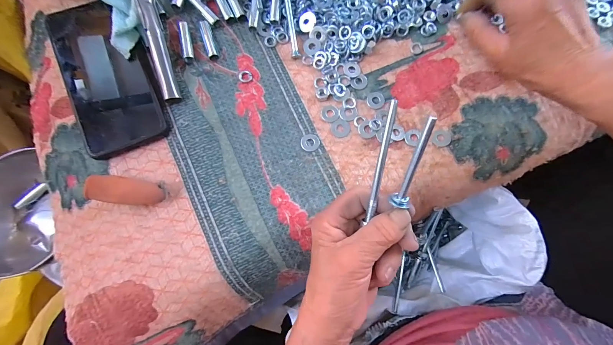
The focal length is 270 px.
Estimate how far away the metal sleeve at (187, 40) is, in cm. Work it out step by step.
Edge pixels: (183, 21), (188, 59)
Physical size: about 4.1 cm
Apparent size = sqrt((188 - 183)^2 + (59 - 21)^2) = 38 px
Distance = focal length * physical size / apparent size = 270 * 4.1 / 38 = 29.1 cm
